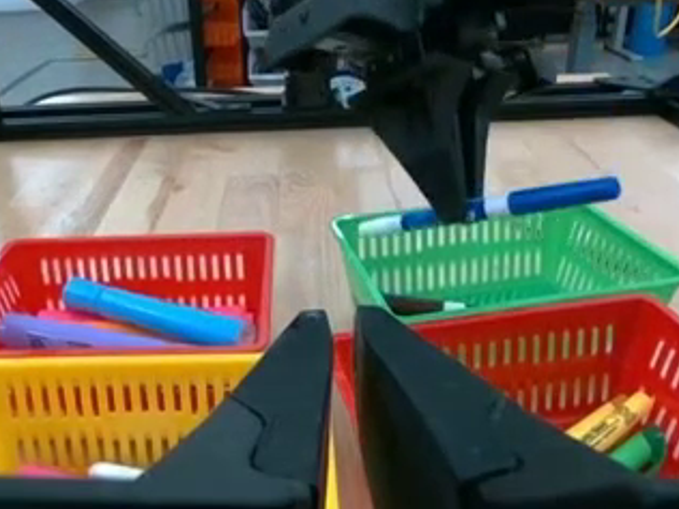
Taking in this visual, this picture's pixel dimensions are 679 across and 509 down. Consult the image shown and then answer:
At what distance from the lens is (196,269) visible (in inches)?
15.77

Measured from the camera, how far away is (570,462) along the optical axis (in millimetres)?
65

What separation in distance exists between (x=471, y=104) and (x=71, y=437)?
0.803ft

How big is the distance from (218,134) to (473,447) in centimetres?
70.0

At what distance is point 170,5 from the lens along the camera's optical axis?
2.631 m

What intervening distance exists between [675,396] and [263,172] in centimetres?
41.1

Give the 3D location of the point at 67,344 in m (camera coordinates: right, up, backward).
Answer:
(-0.138, -0.046, -0.349)

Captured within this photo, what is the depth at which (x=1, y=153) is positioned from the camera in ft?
2.302

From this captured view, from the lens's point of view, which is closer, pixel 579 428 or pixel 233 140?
pixel 579 428

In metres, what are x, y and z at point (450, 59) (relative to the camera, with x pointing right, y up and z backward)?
(0.050, 0.089, -0.322)

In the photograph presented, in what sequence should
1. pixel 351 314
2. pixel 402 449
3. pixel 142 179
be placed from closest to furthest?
pixel 402 449, pixel 351 314, pixel 142 179

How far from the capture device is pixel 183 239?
1.284 feet

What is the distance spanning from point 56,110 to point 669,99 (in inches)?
25.78

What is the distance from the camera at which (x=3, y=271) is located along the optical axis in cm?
36.6

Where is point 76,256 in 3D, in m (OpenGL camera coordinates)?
(-0.150, -0.001, -0.390)

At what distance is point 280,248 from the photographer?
19.81 inches

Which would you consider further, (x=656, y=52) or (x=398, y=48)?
(x=656, y=52)

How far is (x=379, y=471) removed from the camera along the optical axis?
9.0 cm

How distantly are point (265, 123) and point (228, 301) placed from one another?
370 mm

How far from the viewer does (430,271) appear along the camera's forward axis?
0.435m

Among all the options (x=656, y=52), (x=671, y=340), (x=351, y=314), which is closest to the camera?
(x=671, y=340)

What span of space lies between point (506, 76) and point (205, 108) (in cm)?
44.5
